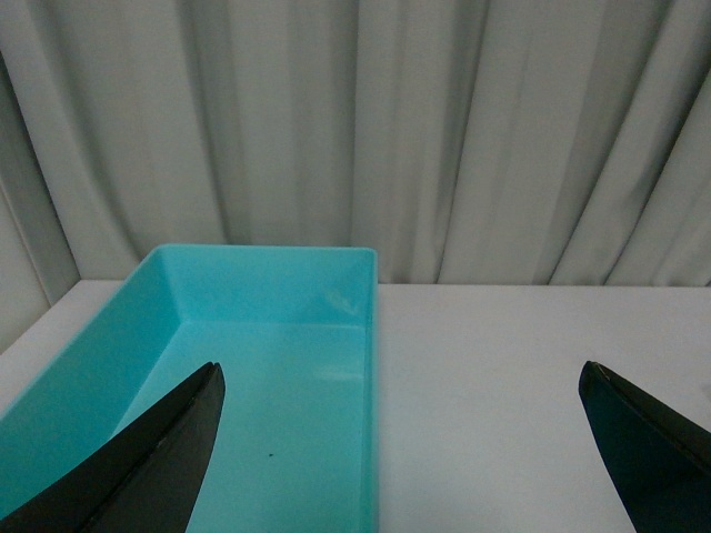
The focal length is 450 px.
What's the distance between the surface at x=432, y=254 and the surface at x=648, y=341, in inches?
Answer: Roughly 10.7 inches.
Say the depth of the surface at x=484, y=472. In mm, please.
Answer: Roughly 368 millimeters.
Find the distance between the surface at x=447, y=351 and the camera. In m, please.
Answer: Roughly 0.494 meters.
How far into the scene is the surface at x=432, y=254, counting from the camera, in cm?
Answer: Roughly 58.6 centimeters.
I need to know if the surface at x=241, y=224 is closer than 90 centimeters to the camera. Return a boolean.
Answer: True
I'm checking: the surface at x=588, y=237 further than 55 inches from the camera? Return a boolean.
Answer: False
